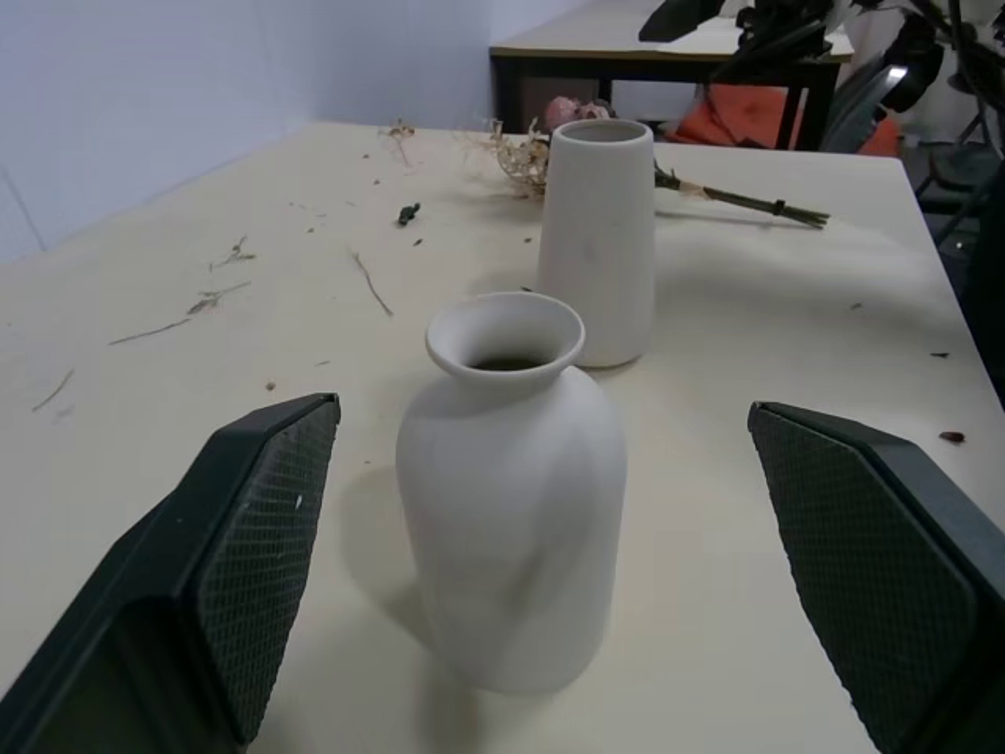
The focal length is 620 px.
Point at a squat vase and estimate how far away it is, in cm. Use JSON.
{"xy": [509, 519], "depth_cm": 17.3}
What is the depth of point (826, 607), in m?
0.08
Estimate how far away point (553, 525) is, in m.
0.18
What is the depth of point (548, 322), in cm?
18.8
